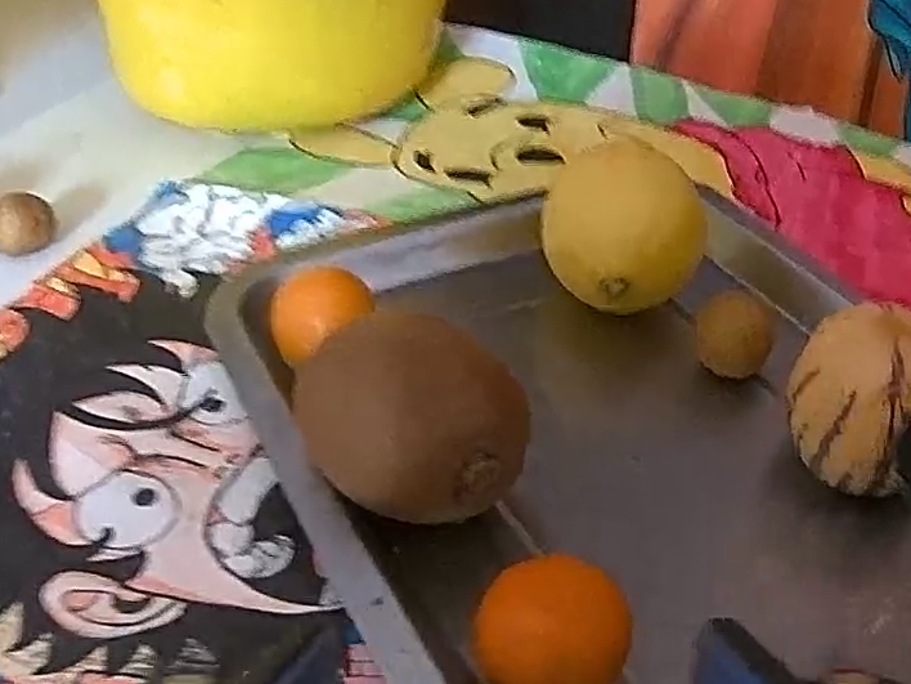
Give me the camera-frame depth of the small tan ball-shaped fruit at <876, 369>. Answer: 238 mm
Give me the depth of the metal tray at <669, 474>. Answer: 269 mm
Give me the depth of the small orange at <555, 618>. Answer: 197 mm
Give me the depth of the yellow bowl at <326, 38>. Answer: 398 mm
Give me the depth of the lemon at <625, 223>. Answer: 303 mm
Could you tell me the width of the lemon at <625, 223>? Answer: 55 mm
